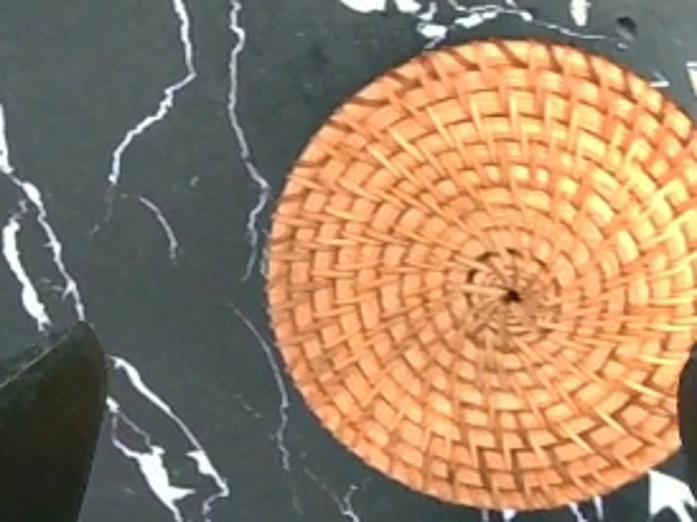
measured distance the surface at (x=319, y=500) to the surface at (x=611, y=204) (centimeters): 10.2
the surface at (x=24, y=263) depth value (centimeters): 24.2
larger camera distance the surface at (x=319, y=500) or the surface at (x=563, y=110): surface at (x=319, y=500)
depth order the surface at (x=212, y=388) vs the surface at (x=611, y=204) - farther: surface at (x=212, y=388)
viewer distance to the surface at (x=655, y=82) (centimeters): 20.4
